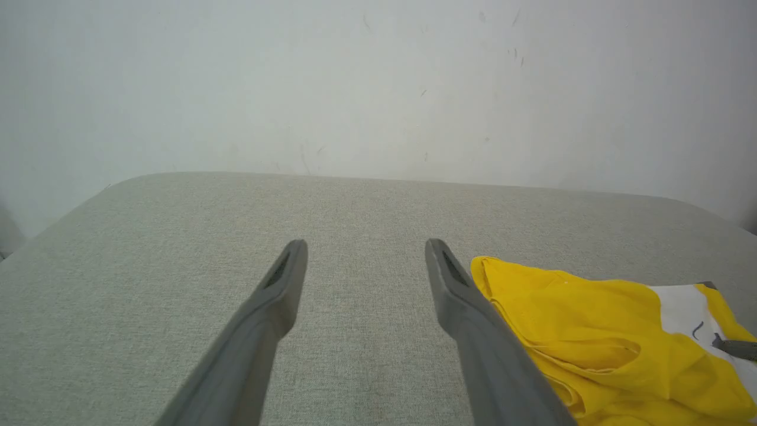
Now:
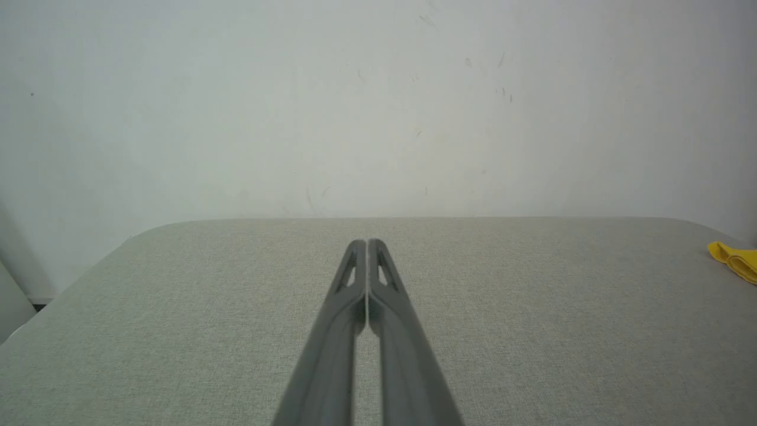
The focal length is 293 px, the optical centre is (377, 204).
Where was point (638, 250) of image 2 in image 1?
[640, 222]
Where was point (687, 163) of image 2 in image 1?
[686, 145]
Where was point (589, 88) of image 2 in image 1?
[602, 58]
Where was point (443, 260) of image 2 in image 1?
[448, 220]
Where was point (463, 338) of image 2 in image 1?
hidden
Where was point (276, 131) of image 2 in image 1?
[270, 80]
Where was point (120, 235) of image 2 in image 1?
[98, 186]
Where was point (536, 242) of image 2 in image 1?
[541, 208]
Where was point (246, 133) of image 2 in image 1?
[238, 80]
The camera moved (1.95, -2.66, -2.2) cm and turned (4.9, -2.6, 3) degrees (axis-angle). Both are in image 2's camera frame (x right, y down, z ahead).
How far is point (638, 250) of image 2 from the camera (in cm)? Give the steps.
Match in image 1: (640, 222)
Lens distortion: too large to triangulate
Depth by eye ~ 39.7 cm
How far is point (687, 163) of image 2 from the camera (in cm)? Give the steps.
Match in image 1: (686, 145)
Lens distortion: too large to triangulate
Depth by eye ~ 65.8 cm
